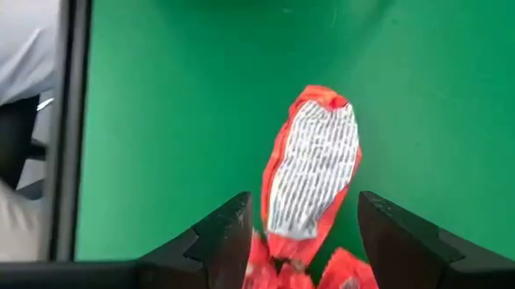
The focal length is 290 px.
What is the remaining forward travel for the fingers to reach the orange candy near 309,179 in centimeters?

1.7

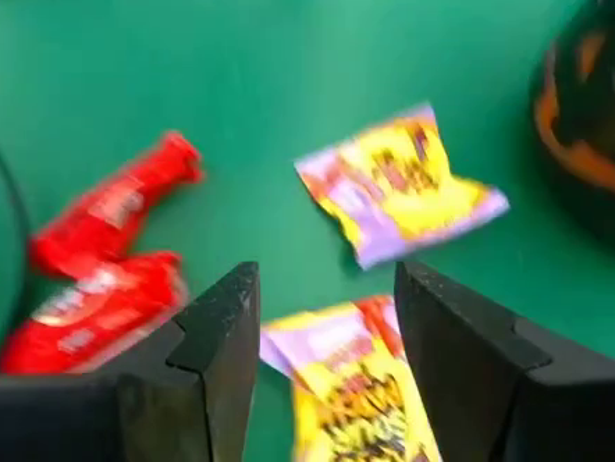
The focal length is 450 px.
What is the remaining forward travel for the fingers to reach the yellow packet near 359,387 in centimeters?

4.8

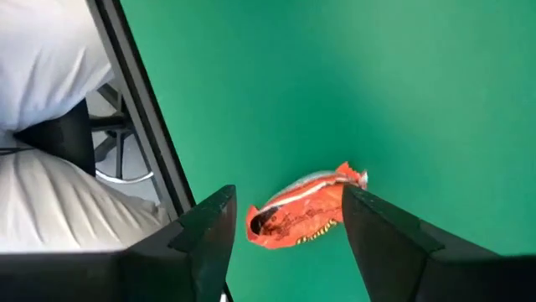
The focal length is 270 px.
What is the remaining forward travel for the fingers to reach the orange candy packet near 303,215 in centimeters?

3.3

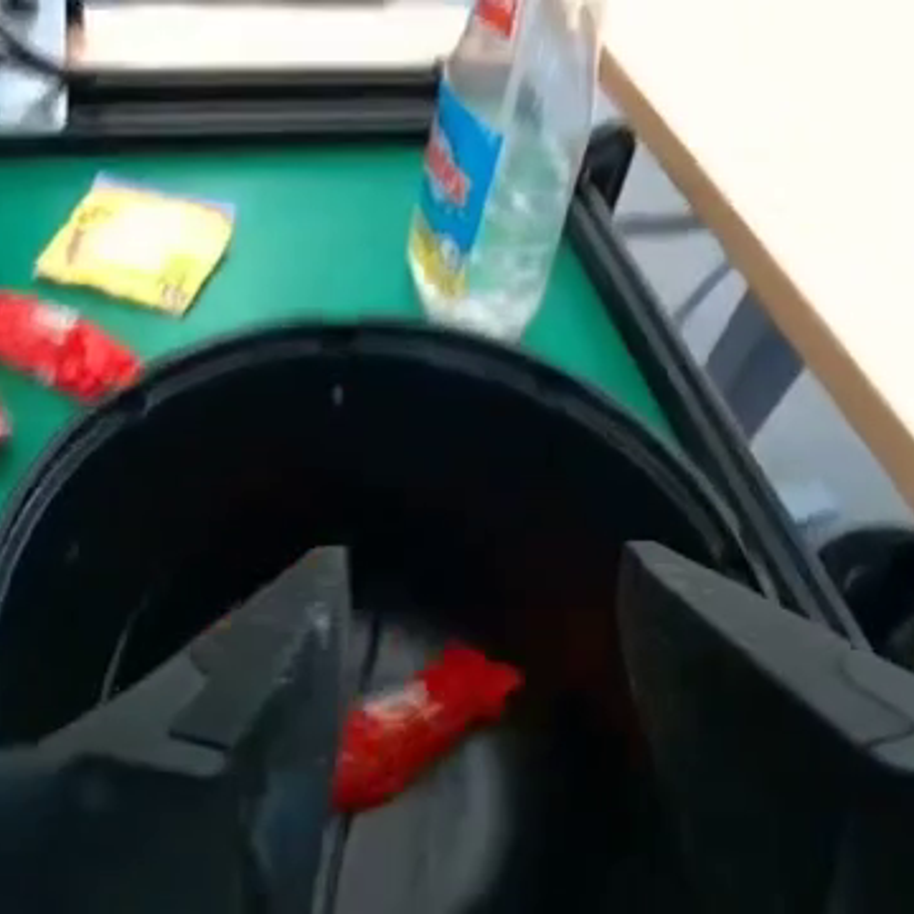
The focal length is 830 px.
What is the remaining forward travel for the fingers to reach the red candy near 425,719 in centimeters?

13.8

